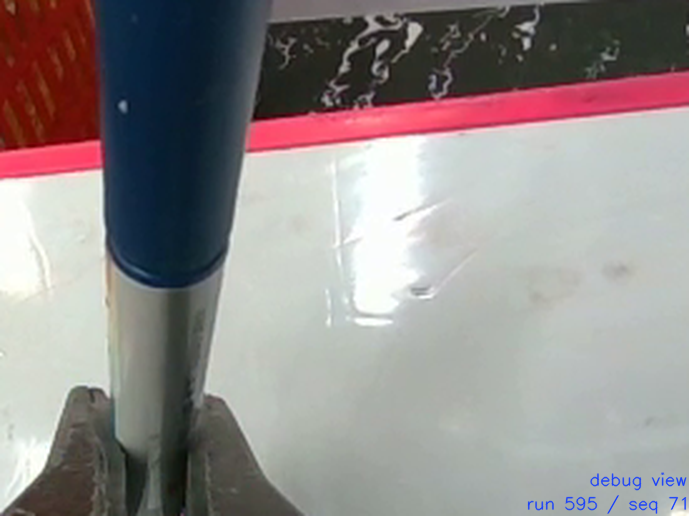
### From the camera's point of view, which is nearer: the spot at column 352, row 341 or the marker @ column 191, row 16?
the marker @ column 191, row 16

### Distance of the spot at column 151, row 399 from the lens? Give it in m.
0.098 m

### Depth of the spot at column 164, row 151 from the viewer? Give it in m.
0.065 m

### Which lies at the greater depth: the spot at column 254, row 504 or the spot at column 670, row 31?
the spot at column 670, row 31

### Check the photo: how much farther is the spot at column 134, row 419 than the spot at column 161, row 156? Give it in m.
0.038 m

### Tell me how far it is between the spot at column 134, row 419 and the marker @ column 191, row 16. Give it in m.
0.059 m

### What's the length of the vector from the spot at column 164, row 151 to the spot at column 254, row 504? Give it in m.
0.048 m

